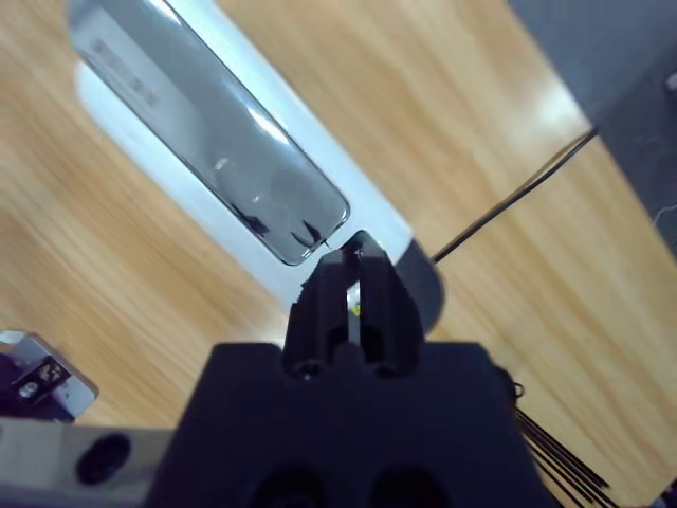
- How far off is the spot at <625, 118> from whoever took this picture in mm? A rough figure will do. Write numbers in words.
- one thousand two hundred eighteen millimetres
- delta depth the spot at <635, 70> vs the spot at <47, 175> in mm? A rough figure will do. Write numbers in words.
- eight hundred fifty-one millimetres
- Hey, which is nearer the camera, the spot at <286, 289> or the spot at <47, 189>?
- the spot at <286, 289>
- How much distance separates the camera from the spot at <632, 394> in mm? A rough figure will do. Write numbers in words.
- four hundred seventy-five millimetres
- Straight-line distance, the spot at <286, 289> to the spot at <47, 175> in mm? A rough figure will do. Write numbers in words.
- three hundred sixty-three millimetres
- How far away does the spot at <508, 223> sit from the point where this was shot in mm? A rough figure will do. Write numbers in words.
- four hundred sixteen millimetres
